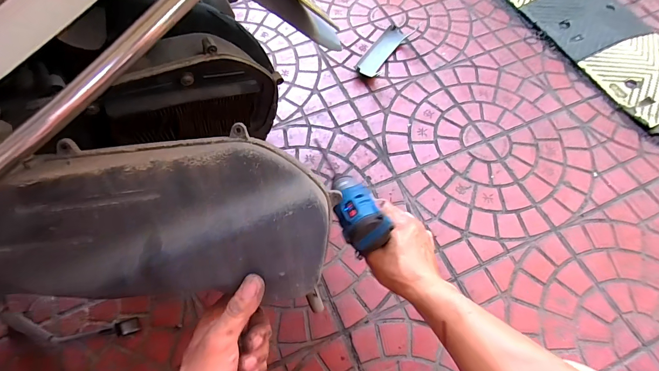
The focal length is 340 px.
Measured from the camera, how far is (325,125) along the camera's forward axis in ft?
2.778

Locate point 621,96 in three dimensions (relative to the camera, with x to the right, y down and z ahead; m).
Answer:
(0.753, -0.229, 0.875)

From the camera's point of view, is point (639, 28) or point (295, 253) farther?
point (639, 28)

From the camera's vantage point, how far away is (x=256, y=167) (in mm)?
327

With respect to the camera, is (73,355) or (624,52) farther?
(624,52)

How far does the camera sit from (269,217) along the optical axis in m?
0.315

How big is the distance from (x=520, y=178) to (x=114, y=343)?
2.972ft

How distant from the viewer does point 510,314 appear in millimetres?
655

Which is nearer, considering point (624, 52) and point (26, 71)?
point (26, 71)

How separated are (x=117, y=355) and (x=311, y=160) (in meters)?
0.536

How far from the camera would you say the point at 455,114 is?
0.863m

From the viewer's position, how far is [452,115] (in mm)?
865

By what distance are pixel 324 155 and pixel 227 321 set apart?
1.814 feet

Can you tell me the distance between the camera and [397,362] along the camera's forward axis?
61.9 cm

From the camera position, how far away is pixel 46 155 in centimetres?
30.5

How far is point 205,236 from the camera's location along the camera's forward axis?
301 mm

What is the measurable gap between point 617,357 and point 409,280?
0.534 metres

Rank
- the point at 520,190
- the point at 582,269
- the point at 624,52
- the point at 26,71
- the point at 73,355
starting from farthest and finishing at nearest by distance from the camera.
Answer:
the point at 624,52 > the point at 520,190 > the point at 582,269 > the point at 73,355 > the point at 26,71

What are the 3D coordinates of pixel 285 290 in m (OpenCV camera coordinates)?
(-0.044, 0.105, 0.337)

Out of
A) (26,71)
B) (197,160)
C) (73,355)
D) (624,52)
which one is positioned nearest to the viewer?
(197,160)

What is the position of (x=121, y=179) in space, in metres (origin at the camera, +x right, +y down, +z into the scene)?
(-0.181, -0.005, 0.295)

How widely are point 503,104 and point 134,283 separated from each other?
899mm

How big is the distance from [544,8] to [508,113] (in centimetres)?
42.6
